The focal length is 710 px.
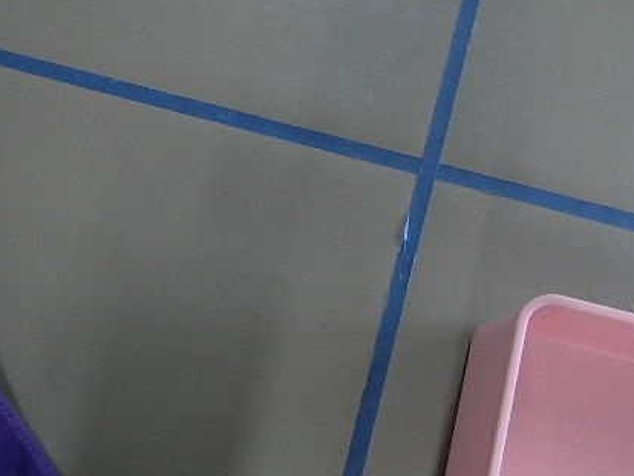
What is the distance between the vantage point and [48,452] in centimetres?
38.4

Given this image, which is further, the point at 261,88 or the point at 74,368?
the point at 261,88

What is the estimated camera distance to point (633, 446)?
1.291 ft

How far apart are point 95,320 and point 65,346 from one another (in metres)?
0.022

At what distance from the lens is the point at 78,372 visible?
0.390 metres

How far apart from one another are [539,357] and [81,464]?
0.841ft

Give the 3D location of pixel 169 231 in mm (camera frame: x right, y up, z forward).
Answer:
(-85, 3, 402)

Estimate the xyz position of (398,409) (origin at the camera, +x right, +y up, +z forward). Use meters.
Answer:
(0.044, -0.093, 0.395)

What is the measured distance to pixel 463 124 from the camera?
0.418 meters

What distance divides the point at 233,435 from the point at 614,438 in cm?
20.4

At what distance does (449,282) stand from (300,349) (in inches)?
3.61

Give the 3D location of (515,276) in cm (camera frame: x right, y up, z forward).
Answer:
(11.1, -2.1, 40.8)

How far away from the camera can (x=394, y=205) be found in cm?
41.0

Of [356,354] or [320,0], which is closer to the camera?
[356,354]

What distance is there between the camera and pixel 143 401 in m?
0.390

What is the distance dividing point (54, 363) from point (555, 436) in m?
0.276

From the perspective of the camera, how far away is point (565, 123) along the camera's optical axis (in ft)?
1.383

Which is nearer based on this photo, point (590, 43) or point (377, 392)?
point (377, 392)

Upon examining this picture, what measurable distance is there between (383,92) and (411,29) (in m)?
0.043

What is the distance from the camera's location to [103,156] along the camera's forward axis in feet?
1.330

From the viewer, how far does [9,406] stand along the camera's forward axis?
378 millimetres
